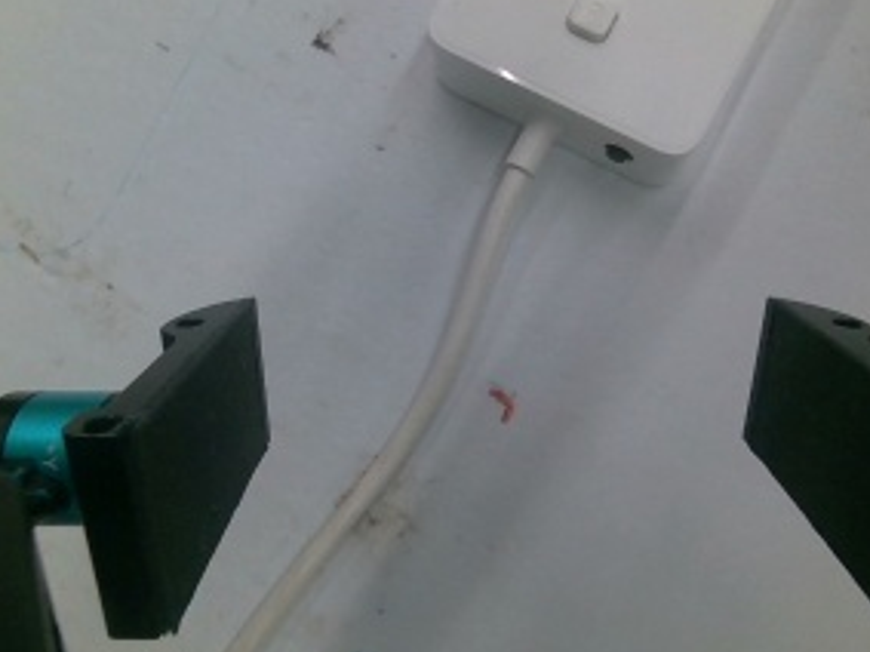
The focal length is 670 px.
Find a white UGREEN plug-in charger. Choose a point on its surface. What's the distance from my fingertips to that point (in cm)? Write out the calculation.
Where the fingertips would meet: at (506, 376), depth ≈ 11.4 cm
White UGREEN plug-in charger: at (604, 47), depth ≈ 18.7 cm
Forward = object depth - fingertip depth = 18.7 - 11.4 = 7.3 cm
Right of the fingertips ≈ 3.4 cm
Down from the fingertips ≈ -8.8 cm
Distance = √(forward² + right² + down²) = √(7.3² + 3.4² + (-8.8)²) = 11.9 cm
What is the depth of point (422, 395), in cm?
21.2
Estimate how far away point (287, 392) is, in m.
0.218
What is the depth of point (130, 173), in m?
0.231
